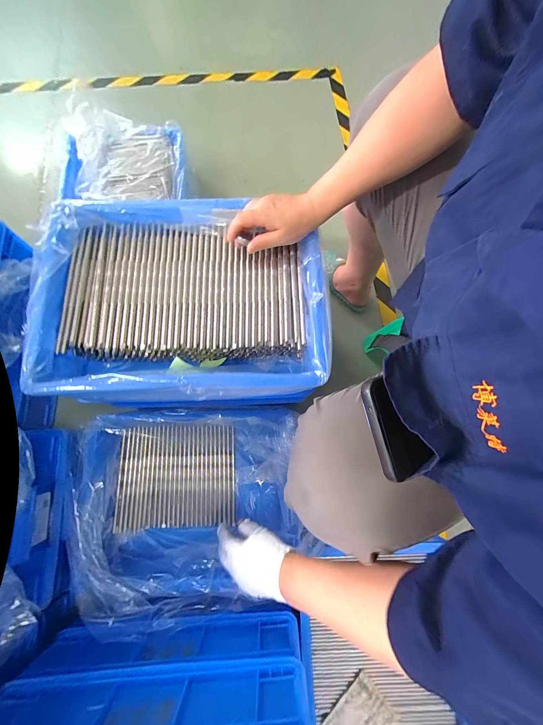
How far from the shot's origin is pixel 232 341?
1.387ft

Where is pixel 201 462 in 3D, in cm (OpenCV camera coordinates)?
(-15.9, 22.6, 62.1)

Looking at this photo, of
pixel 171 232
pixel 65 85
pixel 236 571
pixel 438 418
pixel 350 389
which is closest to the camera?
pixel 438 418

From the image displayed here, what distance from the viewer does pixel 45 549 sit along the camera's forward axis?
18.94 inches

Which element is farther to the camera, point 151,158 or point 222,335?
point 151,158

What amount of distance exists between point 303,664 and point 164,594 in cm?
24.3

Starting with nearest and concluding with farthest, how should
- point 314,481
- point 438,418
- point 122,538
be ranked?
point 438,418
point 314,481
point 122,538

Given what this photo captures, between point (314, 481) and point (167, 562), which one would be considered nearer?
point (314, 481)

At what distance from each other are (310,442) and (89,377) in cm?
29.8

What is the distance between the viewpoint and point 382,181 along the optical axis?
0.351m

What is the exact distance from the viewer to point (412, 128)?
1.007 feet

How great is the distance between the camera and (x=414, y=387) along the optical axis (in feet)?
0.663

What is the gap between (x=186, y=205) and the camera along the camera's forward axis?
43.2 cm

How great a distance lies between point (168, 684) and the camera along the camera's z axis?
359mm

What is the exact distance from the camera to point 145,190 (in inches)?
26.23

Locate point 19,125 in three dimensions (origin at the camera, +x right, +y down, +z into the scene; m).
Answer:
(-0.922, -0.866, 1.005)

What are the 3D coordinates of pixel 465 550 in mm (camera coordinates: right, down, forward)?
(133, 129, 189)

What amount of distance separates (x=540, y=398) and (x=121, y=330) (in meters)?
0.463

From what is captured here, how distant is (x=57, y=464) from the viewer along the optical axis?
52.5 cm

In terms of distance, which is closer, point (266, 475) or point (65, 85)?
point (266, 475)

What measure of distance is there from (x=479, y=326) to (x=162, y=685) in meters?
0.552

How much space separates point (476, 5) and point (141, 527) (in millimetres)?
843

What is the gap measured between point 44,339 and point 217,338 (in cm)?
23.7
